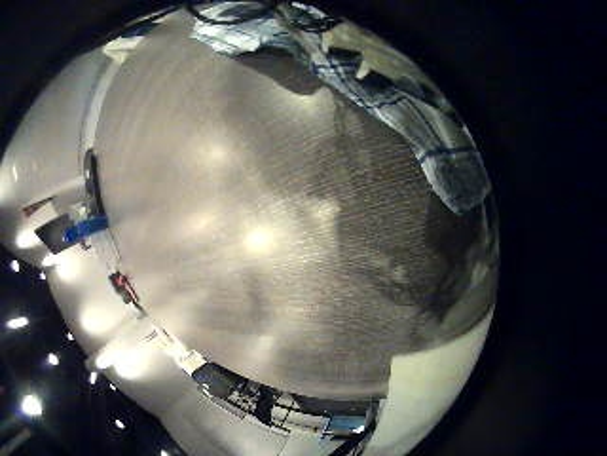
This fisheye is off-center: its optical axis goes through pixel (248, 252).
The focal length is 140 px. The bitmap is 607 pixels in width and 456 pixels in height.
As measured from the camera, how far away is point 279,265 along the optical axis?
0.334ft

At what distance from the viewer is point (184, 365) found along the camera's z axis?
153.1cm

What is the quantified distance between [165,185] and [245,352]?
0.256m

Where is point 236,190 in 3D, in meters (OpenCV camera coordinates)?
(-0.008, -0.044, 0.096)

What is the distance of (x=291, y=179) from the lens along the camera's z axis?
0.075 meters

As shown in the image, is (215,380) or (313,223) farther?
(215,380)

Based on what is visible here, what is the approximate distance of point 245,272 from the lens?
0.123 meters

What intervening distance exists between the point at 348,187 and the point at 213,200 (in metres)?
0.095

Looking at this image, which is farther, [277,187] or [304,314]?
[304,314]

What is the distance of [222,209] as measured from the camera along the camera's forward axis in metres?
0.109

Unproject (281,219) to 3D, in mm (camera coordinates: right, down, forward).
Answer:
(22, -21, 87)

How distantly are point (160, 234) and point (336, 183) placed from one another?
0.694ft

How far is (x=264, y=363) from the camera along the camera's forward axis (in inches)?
7.19

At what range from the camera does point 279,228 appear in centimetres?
9.1

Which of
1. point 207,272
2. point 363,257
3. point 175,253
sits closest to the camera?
point 363,257

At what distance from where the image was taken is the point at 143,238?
234 millimetres

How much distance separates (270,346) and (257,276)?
0.339ft

